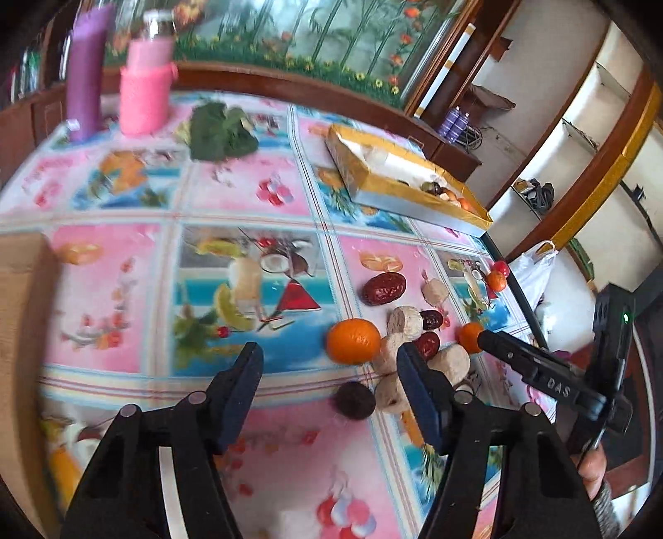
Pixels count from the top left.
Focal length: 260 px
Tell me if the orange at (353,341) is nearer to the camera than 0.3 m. yes
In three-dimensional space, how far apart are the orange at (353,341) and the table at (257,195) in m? 0.181 m
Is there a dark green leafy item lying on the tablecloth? Yes, a dark green leafy item is lying toward the back of the tablecloth.
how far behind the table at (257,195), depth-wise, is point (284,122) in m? 0.135 m
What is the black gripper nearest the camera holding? It doesn't appear to be holding anything; its jaws are open.
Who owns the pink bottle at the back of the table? The photo can't show who owns the pink bottle.
